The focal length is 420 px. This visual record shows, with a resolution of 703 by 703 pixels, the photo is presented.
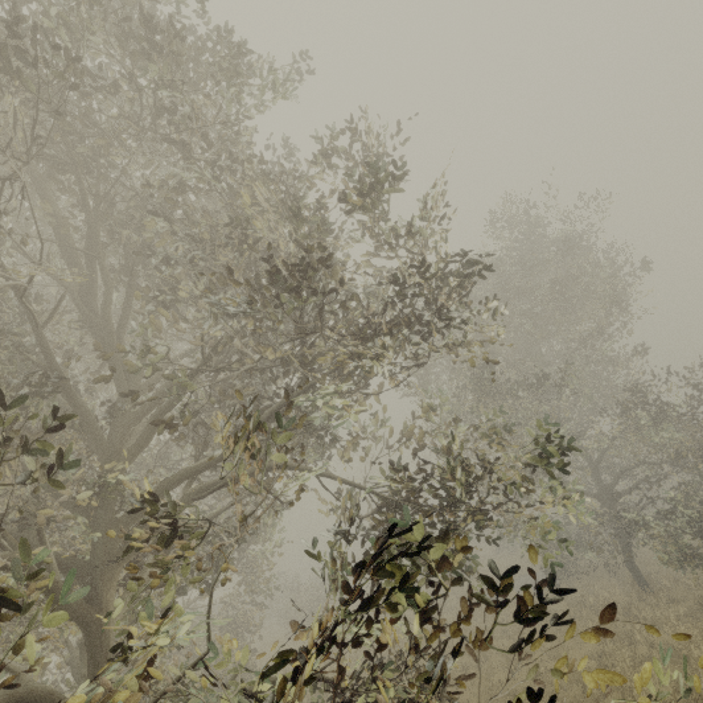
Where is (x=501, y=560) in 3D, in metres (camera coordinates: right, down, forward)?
(10.08, 14.04, 30.00)

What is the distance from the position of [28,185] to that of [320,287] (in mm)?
6032

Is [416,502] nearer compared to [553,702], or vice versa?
[553,702]

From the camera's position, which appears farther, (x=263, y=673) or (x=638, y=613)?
(x=638, y=613)

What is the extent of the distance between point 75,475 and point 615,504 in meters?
18.2

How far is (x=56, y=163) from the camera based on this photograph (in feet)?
21.8

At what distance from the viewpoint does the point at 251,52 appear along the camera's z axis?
6306 mm

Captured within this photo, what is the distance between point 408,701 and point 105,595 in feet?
14.7

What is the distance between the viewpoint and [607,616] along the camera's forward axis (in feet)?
10.2

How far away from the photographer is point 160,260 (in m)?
6.96

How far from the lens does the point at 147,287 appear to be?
7.28 meters

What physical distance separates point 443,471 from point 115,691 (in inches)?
245

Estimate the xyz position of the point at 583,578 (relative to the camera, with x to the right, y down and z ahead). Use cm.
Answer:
(1055, 1027, 2049)

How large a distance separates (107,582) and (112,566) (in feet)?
0.63

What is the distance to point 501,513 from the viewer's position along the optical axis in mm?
7184

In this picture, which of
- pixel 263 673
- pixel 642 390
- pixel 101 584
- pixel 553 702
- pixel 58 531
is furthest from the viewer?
pixel 642 390

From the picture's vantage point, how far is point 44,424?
353 cm

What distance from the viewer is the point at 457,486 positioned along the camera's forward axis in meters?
5.58

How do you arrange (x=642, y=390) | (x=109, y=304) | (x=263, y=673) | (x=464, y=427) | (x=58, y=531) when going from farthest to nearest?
(x=642, y=390) > (x=464, y=427) > (x=109, y=304) > (x=58, y=531) > (x=263, y=673)

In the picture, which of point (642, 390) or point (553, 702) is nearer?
point (553, 702)

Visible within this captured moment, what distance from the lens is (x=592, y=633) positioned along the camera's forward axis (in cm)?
305

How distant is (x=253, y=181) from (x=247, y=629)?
17868 millimetres

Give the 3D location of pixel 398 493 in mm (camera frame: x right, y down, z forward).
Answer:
(859, 2618, 8112)
